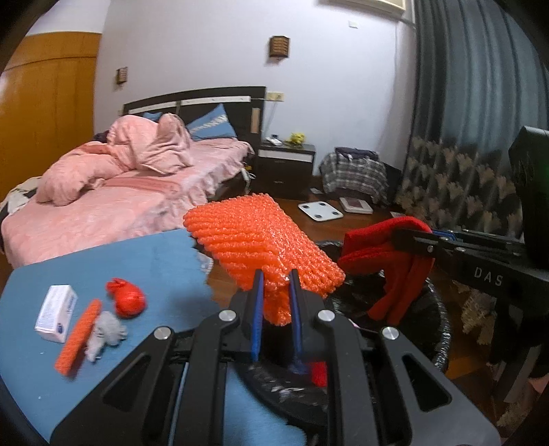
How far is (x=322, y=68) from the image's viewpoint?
1589mm

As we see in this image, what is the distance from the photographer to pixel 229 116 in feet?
6.164

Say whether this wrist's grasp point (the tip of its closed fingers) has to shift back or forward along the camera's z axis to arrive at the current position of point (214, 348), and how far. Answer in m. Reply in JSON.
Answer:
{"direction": "back", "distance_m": 0.073}

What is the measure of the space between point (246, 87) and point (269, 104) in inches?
11.67

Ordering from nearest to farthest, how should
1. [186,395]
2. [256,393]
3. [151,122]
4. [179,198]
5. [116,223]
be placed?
[186,395], [256,393], [116,223], [179,198], [151,122]

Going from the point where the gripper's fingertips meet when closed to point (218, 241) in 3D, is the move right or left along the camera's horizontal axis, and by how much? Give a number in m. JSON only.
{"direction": "left", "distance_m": 0.044}

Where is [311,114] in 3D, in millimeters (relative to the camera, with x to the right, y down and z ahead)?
(343, -1083, 1832)

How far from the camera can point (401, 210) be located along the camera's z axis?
180.5 cm

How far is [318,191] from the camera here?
207.0cm

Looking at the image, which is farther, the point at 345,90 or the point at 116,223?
the point at 345,90

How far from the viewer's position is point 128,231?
585 mm

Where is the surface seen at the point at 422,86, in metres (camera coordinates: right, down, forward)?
(1.252, -1.187, 1.168)

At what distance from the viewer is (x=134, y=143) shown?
931mm

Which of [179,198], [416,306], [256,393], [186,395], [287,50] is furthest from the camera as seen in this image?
[287,50]

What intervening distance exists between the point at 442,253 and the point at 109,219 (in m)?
0.816

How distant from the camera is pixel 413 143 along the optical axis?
1.484 m

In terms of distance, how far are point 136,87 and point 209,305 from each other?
2979 mm

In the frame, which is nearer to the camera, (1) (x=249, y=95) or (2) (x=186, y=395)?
(2) (x=186, y=395)

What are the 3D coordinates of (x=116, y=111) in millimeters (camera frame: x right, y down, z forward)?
(-2253, -1617, 2000)

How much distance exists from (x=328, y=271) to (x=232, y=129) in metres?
1.872

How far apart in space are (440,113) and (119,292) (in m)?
1.936

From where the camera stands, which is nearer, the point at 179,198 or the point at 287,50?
the point at 179,198

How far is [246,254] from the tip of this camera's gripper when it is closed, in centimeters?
2.6

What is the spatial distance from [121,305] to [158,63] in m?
2.785

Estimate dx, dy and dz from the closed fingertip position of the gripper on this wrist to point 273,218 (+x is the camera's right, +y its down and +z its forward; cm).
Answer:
(-0.1, -4.2, 5.9)

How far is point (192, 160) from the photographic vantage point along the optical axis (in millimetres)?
1132

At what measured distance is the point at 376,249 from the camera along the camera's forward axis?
0.169m
